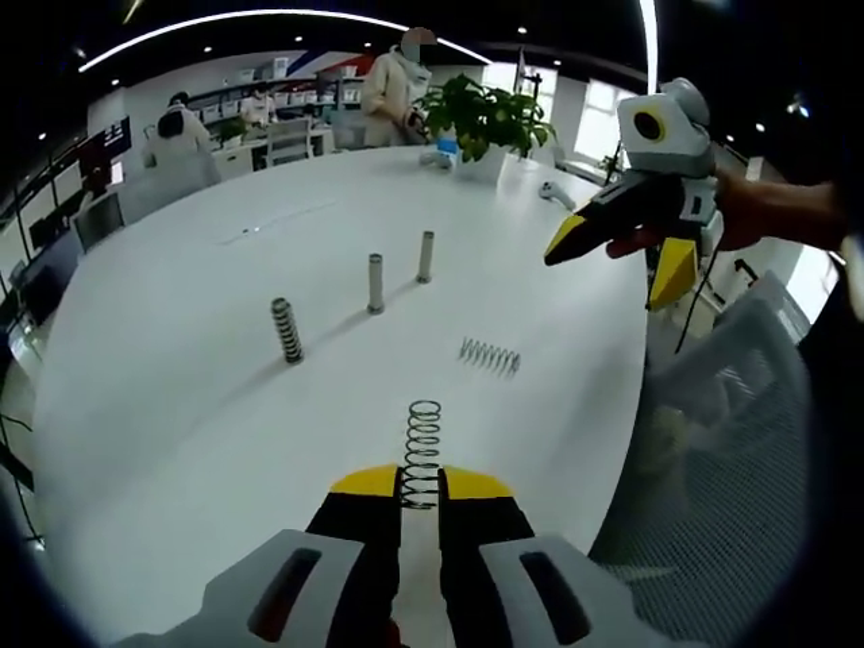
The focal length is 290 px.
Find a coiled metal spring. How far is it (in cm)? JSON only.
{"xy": [475, 351], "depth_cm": 24.6}
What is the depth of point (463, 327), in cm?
26.9
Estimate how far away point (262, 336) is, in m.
0.233
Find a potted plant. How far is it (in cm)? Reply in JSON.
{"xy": [493, 122], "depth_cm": 57.8}
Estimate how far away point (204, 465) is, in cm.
14.1
